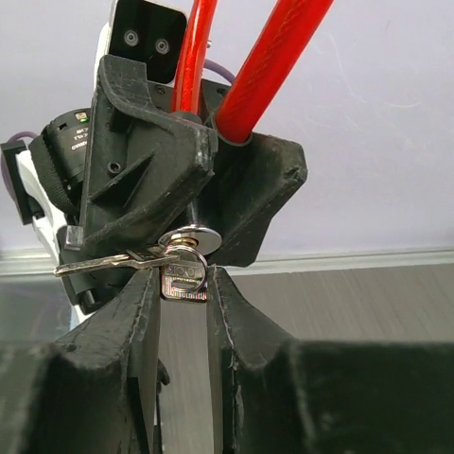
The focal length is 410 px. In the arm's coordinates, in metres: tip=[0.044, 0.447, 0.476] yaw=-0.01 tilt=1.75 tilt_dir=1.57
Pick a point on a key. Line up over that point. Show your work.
Key: at (183, 281)
Spot straight below the gripper: (184, 274)
Gap right in the image ≈ -0.001 m
Gap up in the image ≈ -0.004 m
Image right, in the arm's axes = (cos(yaw), sin(yaw)) = (cos(-0.01), sin(-0.01)) = (1.000, -0.010)
Image up, in the arm's axes = (-sin(yaw), cos(yaw)) = (0.010, 1.000)
Move = gap right · image right + gap up · image up = -0.001 · (1.000, -0.010) + (-0.004) · (0.010, 1.000) = (-0.001, -0.004) m
New position = tip + move = (0.044, 0.447) + (-0.001, -0.004) = (0.043, 0.443) m
Distance to move = √((-0.001)² + (-0.004)²) = 0.004 m
Already lined up (within 0.02 m)? 0.004 < 0.02, so yes
